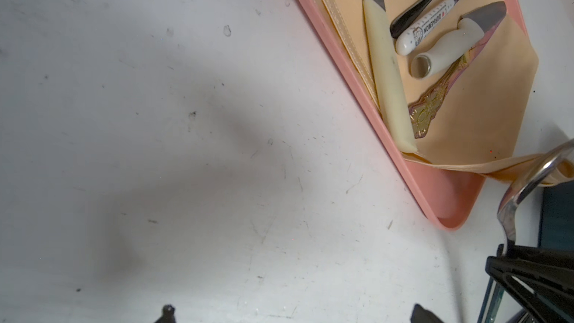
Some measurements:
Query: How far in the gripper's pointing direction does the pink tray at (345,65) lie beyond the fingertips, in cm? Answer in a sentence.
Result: Along the tool axis, the pink tray at (345,65) sits beyond the tool tip by 11.6 cm.
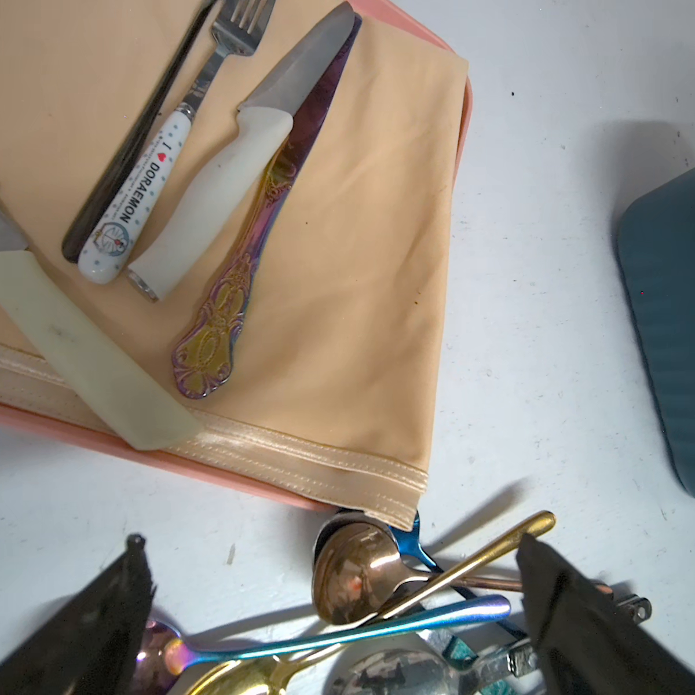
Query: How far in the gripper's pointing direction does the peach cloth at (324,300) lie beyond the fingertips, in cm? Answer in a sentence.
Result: Along the tool axis, the peach cloth at (324,300) sits beyond the tool tip by 12.6 cm.
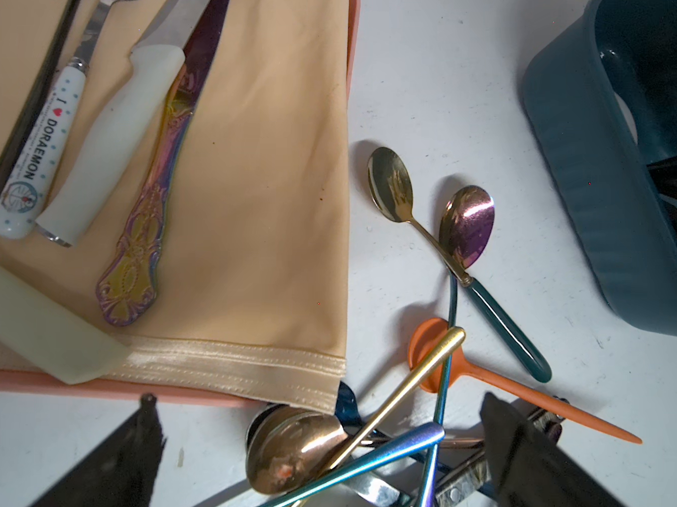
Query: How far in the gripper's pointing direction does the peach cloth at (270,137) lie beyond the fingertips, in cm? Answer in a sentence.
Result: Along the tool axis, the peach cloth at (270,137) sits beyond the tool tip by 13.9 cm.
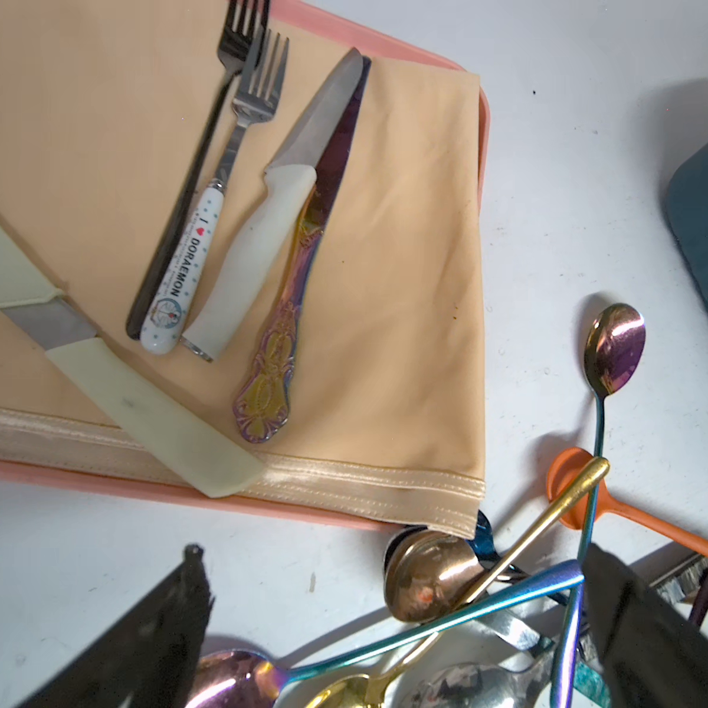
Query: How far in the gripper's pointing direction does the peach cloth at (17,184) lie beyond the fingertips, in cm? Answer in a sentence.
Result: Along the tool axis, the peach cloth at (17,184) sits beyond the tool tip by 14.1 cm.
